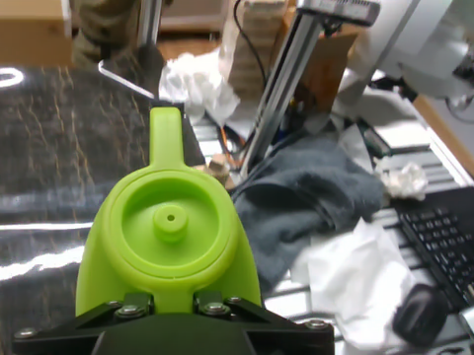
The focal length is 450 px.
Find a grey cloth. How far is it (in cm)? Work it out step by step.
Location: (308, 192)
Edge pixels: (264, 160), (317, 231)
Size in the image = √((317 - 264)² + (231 - 160)²) = 89 px
True size ≈ 14.6 cm
Distance = focal length · true size / size in the image = 450 · 14.6 / 89 = 73.8 cm
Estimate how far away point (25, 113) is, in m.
0.807
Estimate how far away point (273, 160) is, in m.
0.768
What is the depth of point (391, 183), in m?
0.811
